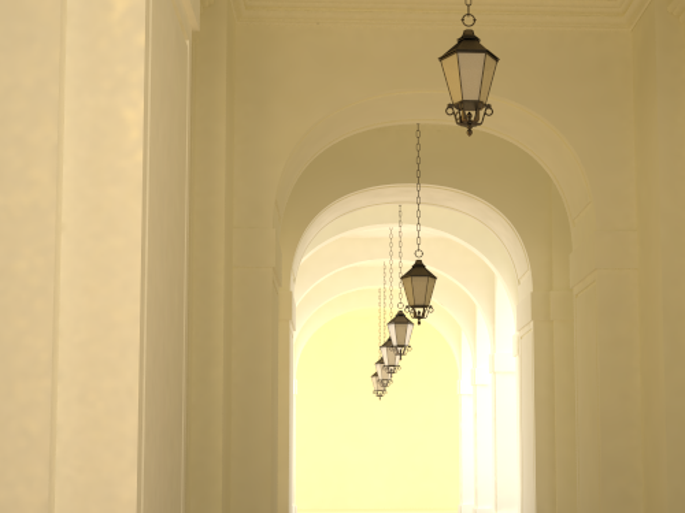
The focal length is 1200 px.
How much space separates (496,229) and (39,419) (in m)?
15.0

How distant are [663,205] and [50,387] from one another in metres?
9.11

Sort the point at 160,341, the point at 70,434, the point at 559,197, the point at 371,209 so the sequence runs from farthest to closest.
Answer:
1. the point at 371,209
2. the point at 559,197
3. the point at 160,341
4. the point at 70,434

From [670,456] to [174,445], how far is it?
7.68m

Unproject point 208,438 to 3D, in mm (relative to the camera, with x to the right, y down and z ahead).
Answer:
(-1325, 1814, 11915)

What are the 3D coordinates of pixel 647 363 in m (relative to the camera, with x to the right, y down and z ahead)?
(3.28, 1.15, 12.71)

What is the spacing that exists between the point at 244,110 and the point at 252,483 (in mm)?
4121

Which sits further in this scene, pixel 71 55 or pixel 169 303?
pixel 169 303

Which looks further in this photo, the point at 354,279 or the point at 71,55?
the point at 354,279

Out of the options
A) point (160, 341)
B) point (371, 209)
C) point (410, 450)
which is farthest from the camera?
point (410, 450)

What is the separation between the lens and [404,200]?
19.1 m

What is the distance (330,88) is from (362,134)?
458cm

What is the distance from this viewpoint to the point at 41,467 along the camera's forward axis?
4.38 m

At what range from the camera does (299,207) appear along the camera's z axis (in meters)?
18.0

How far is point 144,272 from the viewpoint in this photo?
4692 mm

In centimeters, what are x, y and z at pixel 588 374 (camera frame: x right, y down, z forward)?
(283, 135, 1362)

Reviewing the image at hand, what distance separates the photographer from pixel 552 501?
1718cm

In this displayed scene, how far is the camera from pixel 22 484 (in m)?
4.36

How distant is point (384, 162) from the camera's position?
18091 millimetres

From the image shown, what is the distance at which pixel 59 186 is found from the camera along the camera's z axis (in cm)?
462

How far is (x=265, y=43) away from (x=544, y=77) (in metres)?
3.16

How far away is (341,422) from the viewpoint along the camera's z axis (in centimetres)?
3937
